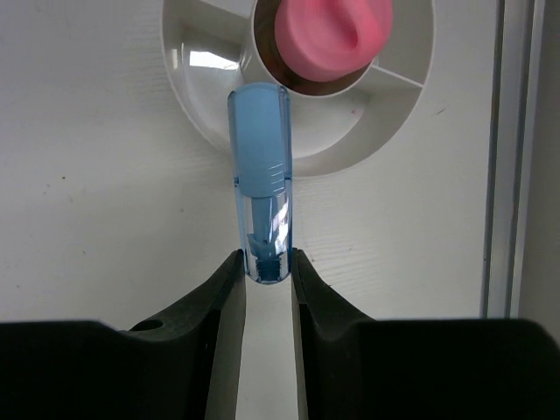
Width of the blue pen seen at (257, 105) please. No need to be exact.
Around 0.02 metres across.
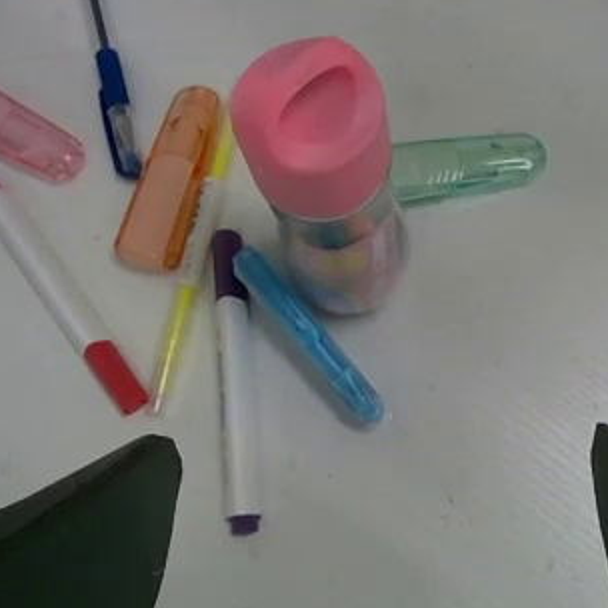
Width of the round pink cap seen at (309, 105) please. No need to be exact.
Around 0.04 metres across.
